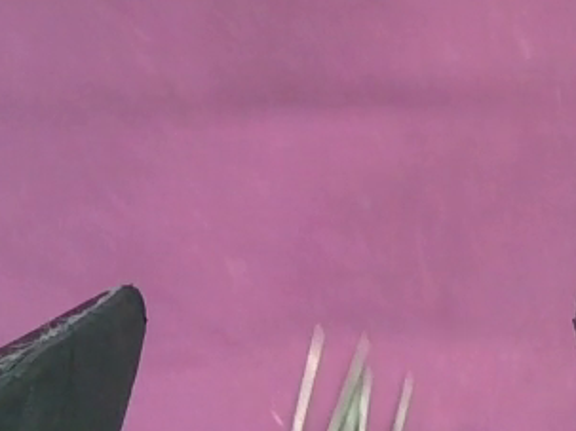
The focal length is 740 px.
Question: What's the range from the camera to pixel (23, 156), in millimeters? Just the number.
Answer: 264

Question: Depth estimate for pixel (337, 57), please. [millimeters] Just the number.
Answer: 240

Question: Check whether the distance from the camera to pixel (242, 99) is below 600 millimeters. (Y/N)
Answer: Y

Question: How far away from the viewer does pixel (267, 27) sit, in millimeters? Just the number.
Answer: 239

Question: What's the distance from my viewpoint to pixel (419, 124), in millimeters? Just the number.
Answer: 246

